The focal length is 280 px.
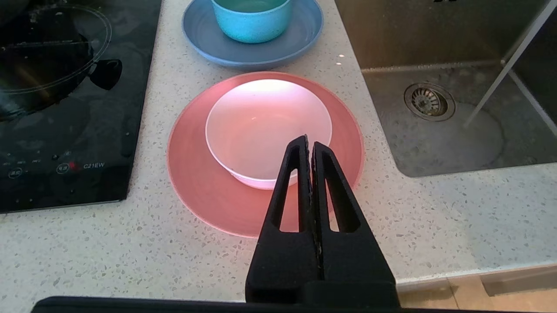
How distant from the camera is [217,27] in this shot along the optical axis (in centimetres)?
40.1

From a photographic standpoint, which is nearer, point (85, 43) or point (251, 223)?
point (251, 223)

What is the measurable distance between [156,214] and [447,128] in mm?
605

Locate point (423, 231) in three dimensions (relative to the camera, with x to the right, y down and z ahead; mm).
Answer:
(138, 70, 271)

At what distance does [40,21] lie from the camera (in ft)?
1.376

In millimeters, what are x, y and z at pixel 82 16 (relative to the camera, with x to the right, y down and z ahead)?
(-299, -219, 427)

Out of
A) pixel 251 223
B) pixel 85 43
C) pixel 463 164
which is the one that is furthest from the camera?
pixel 463 164

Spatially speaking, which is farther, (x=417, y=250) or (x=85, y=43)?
(x=85, y=43)

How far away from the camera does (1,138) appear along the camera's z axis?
12.42 inches

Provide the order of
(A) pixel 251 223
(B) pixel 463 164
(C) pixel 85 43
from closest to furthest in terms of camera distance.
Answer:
(A) pixel 251 223, (C) pixel 85 43, (B) pixel 463 164

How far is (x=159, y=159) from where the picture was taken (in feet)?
1.013

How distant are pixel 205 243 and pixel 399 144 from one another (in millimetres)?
470

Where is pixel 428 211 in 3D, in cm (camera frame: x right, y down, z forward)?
(15.0, 5.2, 28.3)

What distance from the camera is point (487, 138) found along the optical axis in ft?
1.971

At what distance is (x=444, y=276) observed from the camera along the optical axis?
0.252m

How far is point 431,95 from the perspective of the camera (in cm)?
66.6

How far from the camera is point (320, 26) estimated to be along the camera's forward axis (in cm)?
38.8

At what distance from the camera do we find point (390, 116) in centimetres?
63.2

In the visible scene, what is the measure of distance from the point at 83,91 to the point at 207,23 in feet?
0.615

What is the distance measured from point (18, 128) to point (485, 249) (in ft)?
1.675

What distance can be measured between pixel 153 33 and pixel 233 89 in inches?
8.23

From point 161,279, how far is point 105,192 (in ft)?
0.356

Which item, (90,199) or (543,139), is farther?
(543,139)
